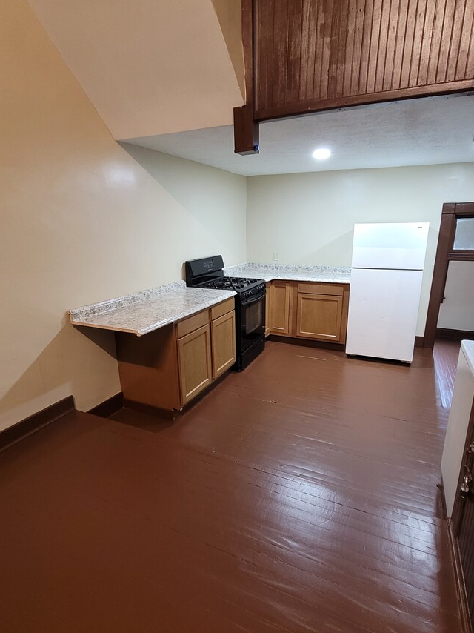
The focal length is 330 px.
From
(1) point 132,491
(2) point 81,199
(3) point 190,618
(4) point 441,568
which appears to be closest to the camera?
(3) point 190,618

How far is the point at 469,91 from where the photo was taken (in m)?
1.76

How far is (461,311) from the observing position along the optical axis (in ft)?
15.7

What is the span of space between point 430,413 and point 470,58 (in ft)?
8.23

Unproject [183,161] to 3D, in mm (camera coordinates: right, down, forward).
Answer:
(-569, -1637, 3460)

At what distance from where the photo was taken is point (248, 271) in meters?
4.98

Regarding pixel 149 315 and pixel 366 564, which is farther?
pixel 149 315

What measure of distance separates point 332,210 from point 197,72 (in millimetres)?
2867

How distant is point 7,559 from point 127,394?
1.54 meters

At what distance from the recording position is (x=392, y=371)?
12.1ft

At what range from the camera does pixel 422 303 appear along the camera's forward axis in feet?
14.0

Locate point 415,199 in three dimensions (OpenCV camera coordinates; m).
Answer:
(2.21, -1.44, 4.03)

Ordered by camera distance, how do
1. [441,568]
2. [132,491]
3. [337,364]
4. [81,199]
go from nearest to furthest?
[441,568]
[132,491]
[81,199]
[337,364]

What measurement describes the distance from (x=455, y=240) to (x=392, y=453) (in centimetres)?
310

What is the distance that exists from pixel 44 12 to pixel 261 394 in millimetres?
3196

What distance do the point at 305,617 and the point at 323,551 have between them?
0.32 meters

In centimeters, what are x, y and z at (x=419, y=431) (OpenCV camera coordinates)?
(145, 91, 257)

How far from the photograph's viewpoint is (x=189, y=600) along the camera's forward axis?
1.31 m

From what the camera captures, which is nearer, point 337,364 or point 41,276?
point 41,276

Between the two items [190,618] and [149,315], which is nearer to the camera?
[190,618]

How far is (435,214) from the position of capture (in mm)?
3983

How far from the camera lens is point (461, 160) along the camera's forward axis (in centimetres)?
365

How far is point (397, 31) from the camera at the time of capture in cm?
178
